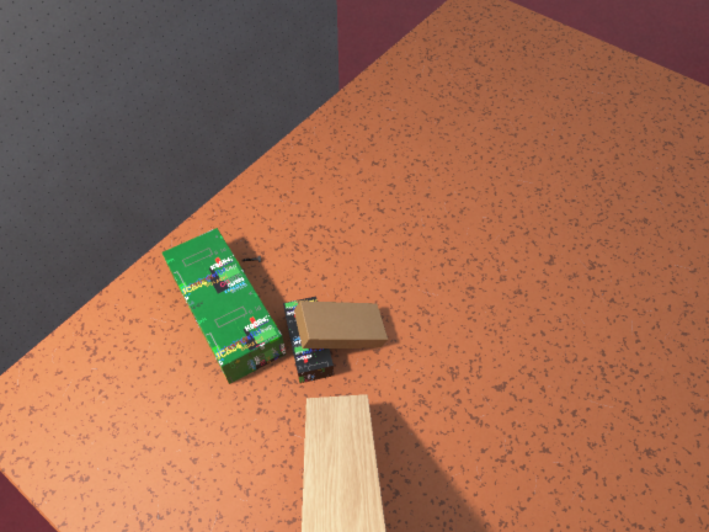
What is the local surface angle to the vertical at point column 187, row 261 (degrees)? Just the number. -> 90
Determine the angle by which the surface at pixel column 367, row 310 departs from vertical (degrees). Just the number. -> 65
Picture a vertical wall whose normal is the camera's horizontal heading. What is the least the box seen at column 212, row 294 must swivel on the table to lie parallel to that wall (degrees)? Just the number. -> 59
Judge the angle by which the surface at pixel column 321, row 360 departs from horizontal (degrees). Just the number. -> 1
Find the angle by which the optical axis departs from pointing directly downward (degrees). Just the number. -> 34
